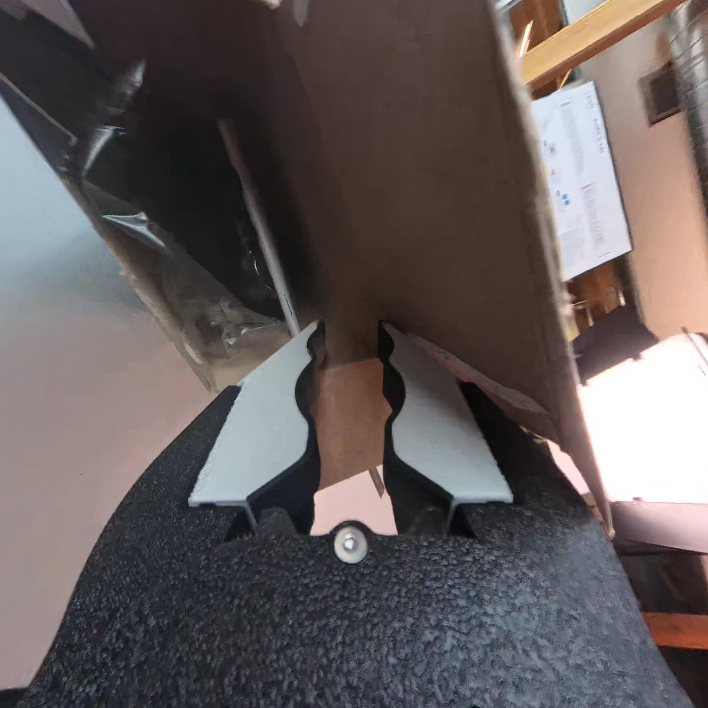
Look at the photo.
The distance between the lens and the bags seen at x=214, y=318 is 15.8 centimetres.
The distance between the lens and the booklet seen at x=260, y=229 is 15.0 centimetres.
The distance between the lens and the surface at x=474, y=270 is 7.0 centimetres.
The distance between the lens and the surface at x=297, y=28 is 8.4 centimetres.
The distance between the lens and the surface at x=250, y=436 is 7.7 centimetres.
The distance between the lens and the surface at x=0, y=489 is 18.0 centimetres.
